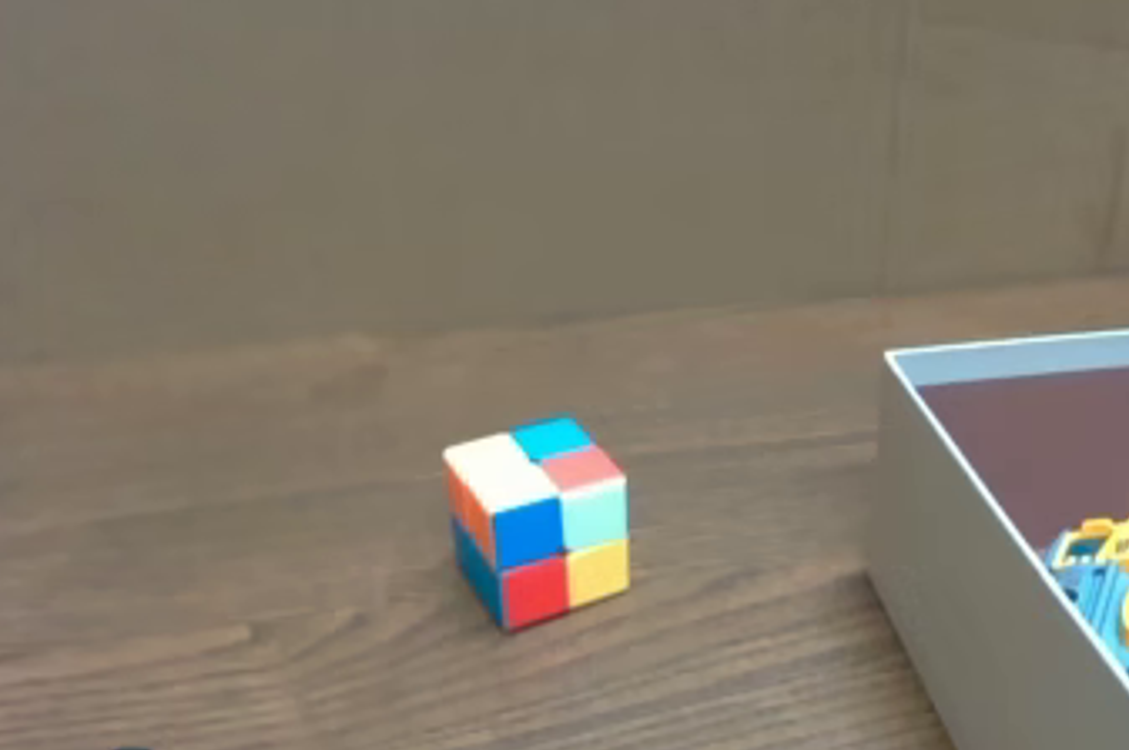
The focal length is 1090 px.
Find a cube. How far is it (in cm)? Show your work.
Position in the image: (534, 480)
Edges: (516, 431), (568, 611)
Span in pixels = sqrt((568 - 516)^2 + (611 - 431)^2) = 187 px
Actual span ≈ 6.7 cm
Distance = focal length * actual span / span in pixels = 1090 * 6.7 / 187 = 39.1 cm
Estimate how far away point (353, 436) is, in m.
0.50
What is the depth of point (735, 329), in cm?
60.0
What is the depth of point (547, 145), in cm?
56.8
